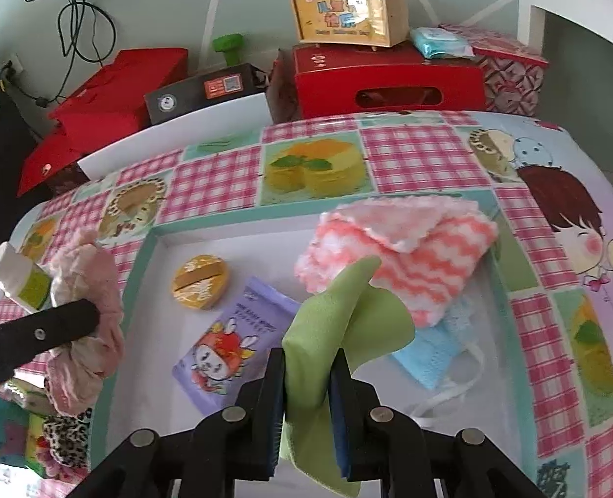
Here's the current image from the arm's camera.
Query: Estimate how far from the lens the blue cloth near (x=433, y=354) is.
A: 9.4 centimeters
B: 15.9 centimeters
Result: B
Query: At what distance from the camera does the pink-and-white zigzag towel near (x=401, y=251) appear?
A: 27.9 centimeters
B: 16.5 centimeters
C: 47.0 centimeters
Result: B
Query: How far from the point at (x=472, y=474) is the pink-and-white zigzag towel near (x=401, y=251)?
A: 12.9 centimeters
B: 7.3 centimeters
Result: A
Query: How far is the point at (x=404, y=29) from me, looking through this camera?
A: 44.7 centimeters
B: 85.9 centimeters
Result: A
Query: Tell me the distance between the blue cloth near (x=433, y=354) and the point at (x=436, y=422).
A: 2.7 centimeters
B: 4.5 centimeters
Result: B
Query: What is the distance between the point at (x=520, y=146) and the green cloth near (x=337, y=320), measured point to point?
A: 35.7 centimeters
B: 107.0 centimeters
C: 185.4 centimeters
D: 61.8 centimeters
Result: A
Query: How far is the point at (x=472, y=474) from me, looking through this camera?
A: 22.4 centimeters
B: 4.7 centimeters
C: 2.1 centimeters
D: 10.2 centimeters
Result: B
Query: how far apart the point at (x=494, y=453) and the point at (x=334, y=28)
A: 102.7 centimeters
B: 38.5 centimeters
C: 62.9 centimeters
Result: C
